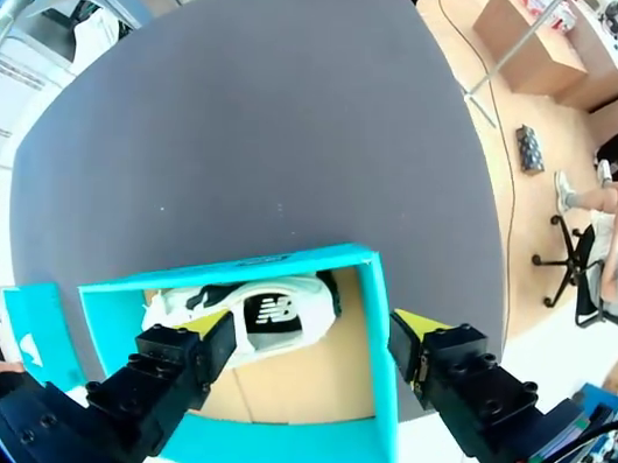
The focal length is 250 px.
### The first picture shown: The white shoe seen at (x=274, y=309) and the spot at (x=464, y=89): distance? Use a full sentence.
The 3D distance between the white shoe seen at (x=274, y=309) and the spot at (x=464, y=89) comes to 144.1 centimetres.

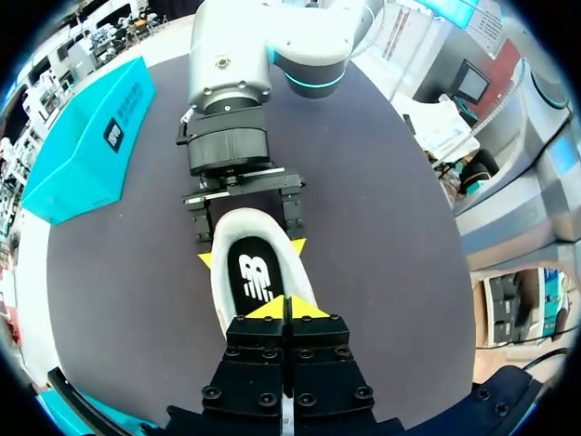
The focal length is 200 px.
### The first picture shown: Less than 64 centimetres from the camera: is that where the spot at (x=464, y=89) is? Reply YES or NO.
NO.

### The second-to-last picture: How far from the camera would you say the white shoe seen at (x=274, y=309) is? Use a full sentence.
The depth of the white shoe seen at (x=274, y=309) is 28.4 centimetres.

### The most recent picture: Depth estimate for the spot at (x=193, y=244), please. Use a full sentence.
Looking through the camera, the spot at (x=193, y=244) is about 24.7 centimetres away.

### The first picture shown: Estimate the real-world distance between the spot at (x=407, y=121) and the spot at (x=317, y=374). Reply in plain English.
Straight-line distance, the spot at (x=407, y=121) to the spot at (x=317, y=374): 39.7 centimetres.

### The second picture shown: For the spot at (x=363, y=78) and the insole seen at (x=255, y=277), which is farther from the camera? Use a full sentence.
Seen from the camera, of the spot at (x=363, y=78) and the insole seen at (x=255, y=277) the further one is the spot at (x=363, y=78).

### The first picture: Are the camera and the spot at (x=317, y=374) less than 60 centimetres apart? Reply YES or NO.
YES.

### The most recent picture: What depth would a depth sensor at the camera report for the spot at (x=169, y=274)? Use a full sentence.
The estimated depth of the spot at (x=169, y=274) from the camera is 22.8 centimetres.

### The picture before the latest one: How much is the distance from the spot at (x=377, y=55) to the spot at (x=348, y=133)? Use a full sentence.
Measured in 3D, the distance from the spot at (x=377, y=55) to the spot at (x=348, y=133) is 16.1 centimetres.

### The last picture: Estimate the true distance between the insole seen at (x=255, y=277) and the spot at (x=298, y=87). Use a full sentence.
The distance of the insole seen at (x=255, y=277) from the spot at (x=298, y=87) is about 27.3 centimetres.

